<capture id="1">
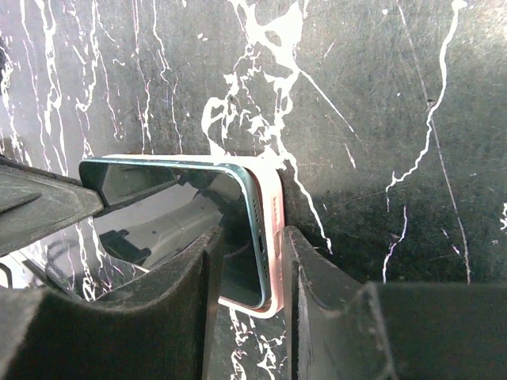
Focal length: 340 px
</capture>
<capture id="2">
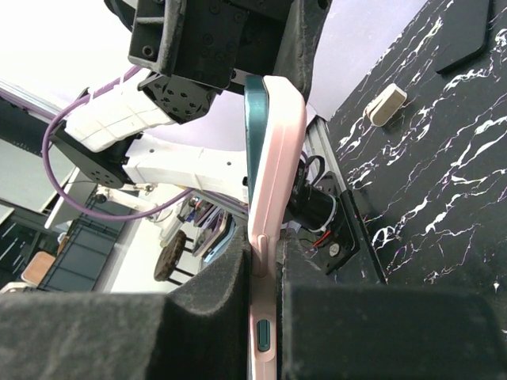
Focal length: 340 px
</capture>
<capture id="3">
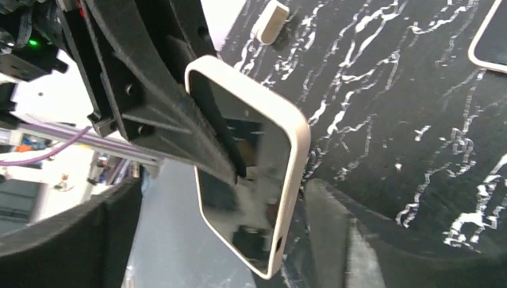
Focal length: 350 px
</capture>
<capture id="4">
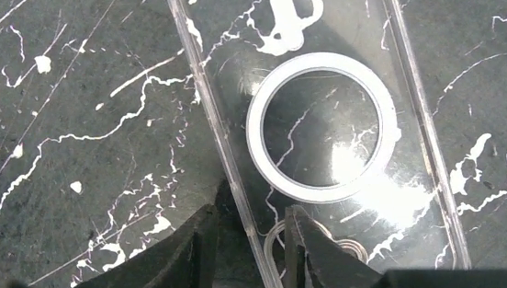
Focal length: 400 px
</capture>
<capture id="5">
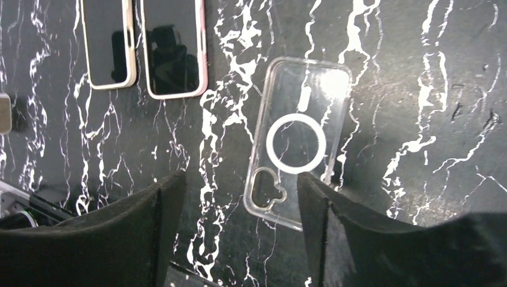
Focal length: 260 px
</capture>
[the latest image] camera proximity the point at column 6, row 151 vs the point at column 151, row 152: point at column 151, row 152
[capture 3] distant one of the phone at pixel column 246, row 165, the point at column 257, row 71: point at column 257, row 71
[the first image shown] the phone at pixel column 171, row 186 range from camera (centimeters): 17.5
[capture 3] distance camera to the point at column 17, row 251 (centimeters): 6.8
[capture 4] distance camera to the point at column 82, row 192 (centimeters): 16.1
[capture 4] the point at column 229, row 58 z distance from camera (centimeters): 15.1
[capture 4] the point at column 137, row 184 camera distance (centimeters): 15.9
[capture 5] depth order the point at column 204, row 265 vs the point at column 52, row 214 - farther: point at column 52, row 214
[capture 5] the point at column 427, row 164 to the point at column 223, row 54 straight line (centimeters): 20.8
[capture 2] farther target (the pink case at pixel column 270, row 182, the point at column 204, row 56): point at column 204, row 56
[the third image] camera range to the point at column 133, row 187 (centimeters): 13.6
